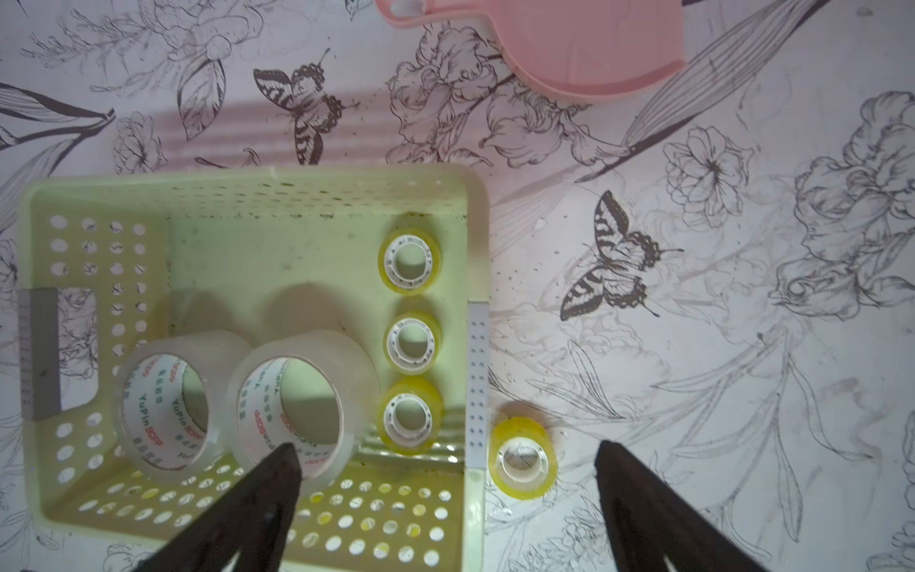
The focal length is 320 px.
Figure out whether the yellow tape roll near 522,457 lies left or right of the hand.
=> right
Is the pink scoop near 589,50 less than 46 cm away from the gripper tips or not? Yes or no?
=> yes
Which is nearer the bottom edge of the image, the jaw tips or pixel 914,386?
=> the jaw tips
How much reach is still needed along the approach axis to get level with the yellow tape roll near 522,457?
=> 0.101 m
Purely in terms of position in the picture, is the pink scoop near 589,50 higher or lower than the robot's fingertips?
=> higher
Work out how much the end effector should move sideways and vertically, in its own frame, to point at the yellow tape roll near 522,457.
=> right by 0.055 m, then down by 0.134 m
